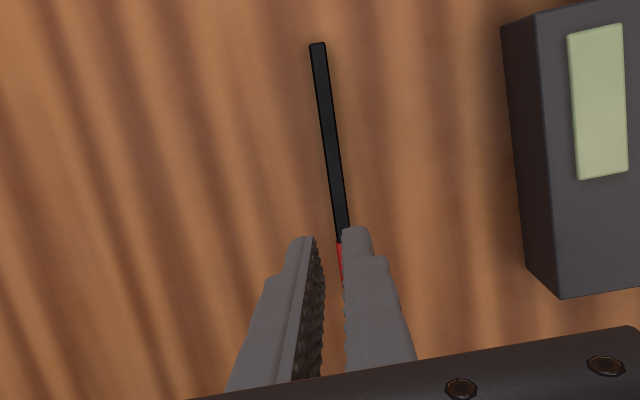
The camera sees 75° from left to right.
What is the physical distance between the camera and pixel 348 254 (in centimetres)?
15.1

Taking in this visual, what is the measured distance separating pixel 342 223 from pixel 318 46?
0.118 meters

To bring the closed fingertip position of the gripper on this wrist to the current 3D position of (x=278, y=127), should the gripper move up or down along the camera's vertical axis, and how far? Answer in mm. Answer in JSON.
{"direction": "up", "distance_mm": 75}

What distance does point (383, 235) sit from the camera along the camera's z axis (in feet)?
1.005

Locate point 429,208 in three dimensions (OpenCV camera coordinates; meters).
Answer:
(0.078, 0.006, 0.300)

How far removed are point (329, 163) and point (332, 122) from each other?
0.027 m

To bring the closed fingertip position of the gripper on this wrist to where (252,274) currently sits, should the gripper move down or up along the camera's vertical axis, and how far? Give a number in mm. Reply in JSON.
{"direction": "down", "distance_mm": 32}

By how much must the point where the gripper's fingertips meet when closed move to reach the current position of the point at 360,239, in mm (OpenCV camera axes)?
(10, -10, -22)

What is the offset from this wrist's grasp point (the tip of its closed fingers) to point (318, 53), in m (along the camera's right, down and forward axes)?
(-0.007, -0.117, 0.082)

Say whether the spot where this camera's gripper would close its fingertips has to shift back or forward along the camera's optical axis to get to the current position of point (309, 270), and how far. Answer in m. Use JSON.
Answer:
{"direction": "back", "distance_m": 0.035}

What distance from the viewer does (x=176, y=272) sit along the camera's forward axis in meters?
0.320

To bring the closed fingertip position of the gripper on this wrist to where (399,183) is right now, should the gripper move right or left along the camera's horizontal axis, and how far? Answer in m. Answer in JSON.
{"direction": "right", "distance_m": 0.050}

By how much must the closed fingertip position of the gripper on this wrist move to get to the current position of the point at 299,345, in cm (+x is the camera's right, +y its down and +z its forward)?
(-1.1, 1.2, -7.8)

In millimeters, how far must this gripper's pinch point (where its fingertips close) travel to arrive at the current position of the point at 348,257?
36

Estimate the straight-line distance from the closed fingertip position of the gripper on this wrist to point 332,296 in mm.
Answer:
145

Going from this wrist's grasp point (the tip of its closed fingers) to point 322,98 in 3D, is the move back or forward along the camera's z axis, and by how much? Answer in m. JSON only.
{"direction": "forward", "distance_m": 0.088}

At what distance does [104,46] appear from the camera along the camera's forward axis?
0.280 meters

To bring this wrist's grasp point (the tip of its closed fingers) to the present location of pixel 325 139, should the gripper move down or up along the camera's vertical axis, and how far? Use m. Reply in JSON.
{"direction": "up", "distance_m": 0.065}

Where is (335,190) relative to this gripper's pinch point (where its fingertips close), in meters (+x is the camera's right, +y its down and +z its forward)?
(0.005, -0.031, 0.104)
